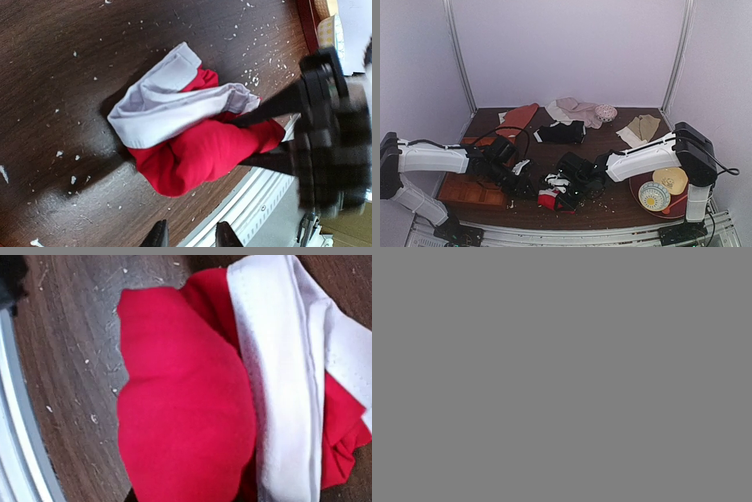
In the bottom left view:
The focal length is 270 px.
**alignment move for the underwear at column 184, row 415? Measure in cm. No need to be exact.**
left by 0, up by 5

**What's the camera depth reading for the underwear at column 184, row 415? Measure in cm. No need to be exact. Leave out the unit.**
6

